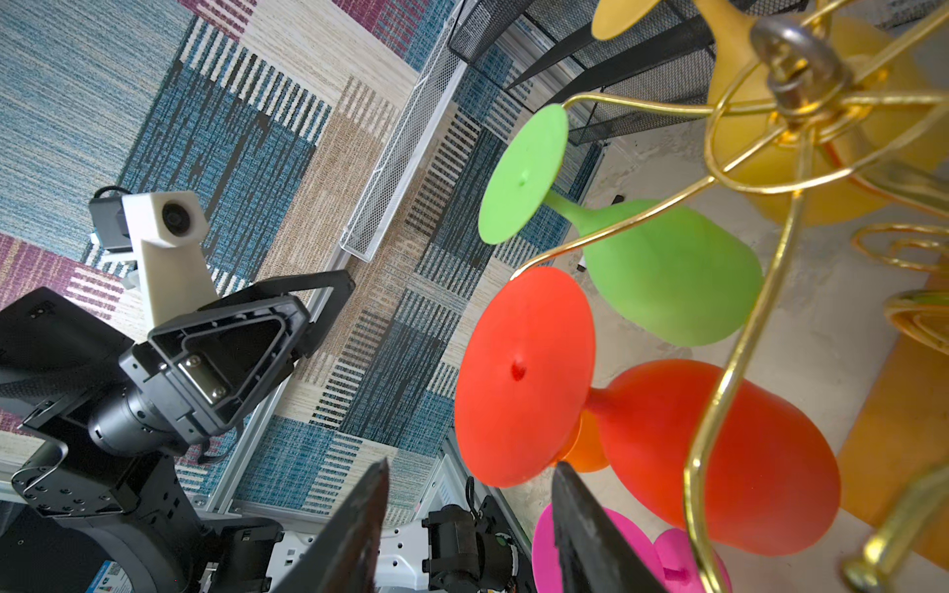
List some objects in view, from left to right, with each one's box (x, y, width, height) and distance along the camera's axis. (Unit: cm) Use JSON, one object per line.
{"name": "multicolored striped rug", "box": [0, 0, 566, 523], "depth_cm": 56.6}
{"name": "orange plastic wine glass", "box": [455, 267, 385, 288], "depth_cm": 11.4}
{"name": "green plastic wine glass", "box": [479, 105, 284, 242], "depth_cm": 19.4}

